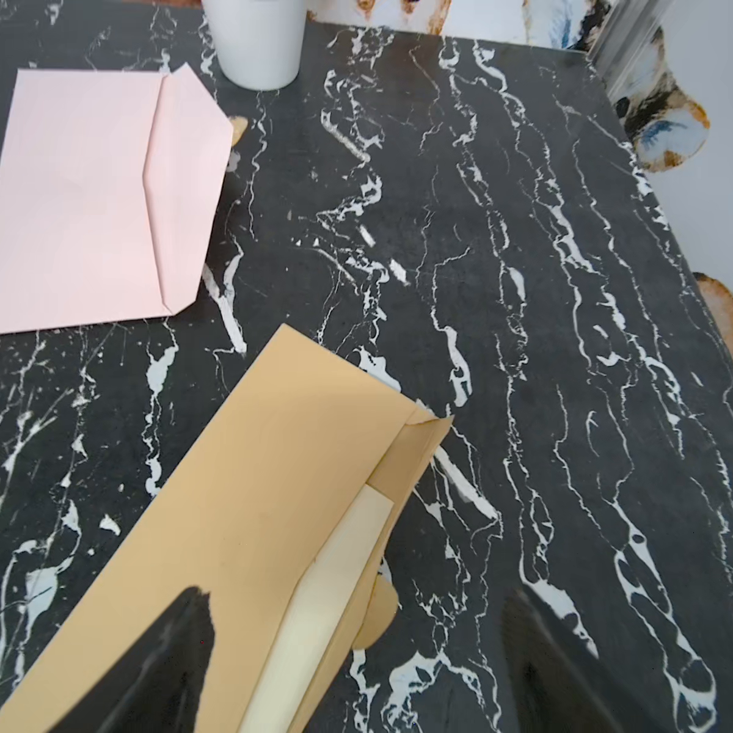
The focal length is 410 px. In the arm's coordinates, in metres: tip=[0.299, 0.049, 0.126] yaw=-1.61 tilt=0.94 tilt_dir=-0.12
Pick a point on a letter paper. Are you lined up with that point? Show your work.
Letter paper: pixel (329, 590)
Going straight down, the gripper lands at: (333, 601)
Error right in the picture ≈ -0.002 m
Error up in the picture ≈ 0.004 m
Picture right, in the arm's axes = (cos(yaw), sin(yaw)) = (cos(-1.61), sin(-1.61)) = (-0.039, -0.999)
Picture up, in the arm's axes = (-sin(yaw), cos(yaw)) = (0.999, -0.039)
Move = error right * picture right + error up * picture up = -0.002 * (-0.039, -0.999) + 0.004 * (0.999, -0.039) = (0.004, 0.002) m
New position = tip + move = (0.299, 0.049) + (0.004, 0.002) = (0.303, 0.051) m
Length of the move = sqrt(0.004^2 + 0.002^2) = 0.004 m
Lined up (within 0.02 m)? 0.004 < 0.02, so yes
